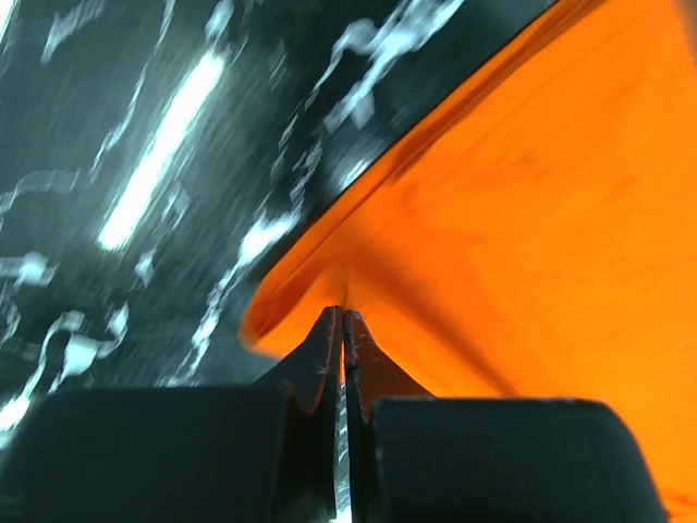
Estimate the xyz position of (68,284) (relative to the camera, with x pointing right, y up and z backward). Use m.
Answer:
(-0.125, -0.009, -0.187)

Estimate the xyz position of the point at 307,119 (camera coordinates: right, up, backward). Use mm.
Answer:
(-17, 58, -168)

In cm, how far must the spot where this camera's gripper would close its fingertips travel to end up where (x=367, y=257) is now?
5.5

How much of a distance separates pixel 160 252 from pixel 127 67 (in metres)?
0.074

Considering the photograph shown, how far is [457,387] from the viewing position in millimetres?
235

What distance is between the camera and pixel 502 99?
171 millimetres

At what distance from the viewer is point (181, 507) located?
0.028 metres

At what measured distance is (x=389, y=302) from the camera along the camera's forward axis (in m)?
0.210

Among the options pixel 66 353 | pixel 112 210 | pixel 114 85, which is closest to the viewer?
pixel 114 85

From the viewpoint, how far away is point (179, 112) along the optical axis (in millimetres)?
160

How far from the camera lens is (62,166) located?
0.541ft

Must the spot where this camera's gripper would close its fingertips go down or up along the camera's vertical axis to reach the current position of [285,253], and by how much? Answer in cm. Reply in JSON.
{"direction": "up", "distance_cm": 2.5}

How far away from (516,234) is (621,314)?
0.088 metres

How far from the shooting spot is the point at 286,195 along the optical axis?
181 millimetres

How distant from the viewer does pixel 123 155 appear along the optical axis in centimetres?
16.5

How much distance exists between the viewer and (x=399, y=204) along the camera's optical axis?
0.611 feet

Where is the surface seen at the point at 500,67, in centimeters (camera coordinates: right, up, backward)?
(6.0, 7.9, -16.7)

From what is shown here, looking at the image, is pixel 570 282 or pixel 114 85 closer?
pixel 114 85

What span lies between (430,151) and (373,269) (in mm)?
59

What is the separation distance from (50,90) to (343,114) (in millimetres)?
107

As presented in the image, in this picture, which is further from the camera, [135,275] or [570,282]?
[570,282]

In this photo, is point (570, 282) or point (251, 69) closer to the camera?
point (251, 69)

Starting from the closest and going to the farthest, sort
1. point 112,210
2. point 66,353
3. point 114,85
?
point 114,85 → point 112,210 → point 66,353

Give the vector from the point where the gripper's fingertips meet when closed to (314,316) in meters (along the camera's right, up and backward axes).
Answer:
(-0.016, -0.006, -0.060)

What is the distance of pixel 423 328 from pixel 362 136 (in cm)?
10.2

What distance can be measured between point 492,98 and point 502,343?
0.128 m

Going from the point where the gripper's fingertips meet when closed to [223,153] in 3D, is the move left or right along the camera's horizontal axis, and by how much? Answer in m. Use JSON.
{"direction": "left", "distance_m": 0.049}
